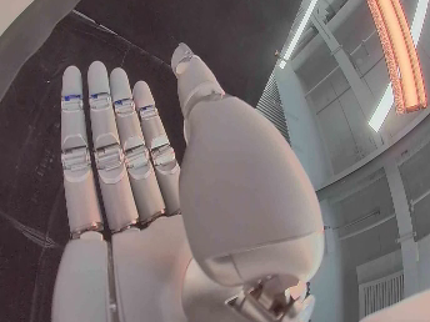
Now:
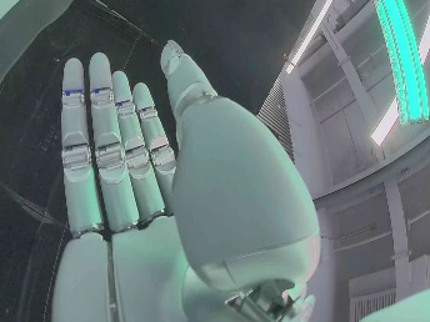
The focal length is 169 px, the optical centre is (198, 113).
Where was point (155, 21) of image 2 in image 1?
[144, 32]
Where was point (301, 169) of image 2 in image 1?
[301, 162]
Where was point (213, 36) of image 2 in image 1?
[203, 41]
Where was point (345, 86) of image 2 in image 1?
[339, 75]
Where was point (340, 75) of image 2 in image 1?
[333, 64]
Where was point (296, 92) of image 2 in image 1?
[291, 86]
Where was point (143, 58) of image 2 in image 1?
[133, 70]
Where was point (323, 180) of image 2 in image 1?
[323, 171]
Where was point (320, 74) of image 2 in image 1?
[313, 65]
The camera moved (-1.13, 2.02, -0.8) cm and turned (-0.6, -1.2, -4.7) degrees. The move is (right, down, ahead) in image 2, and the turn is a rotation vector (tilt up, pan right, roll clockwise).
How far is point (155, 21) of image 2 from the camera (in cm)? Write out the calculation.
Match in image 1: (144, 32)
Lens distortion: too large to triangulate
Depth by eye ~ 85.3 cm
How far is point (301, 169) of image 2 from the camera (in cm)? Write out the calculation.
Match in image 1: (301, 162)
Lens distortion: too large to triangulate
Depth by eye ~ 159.4 cm
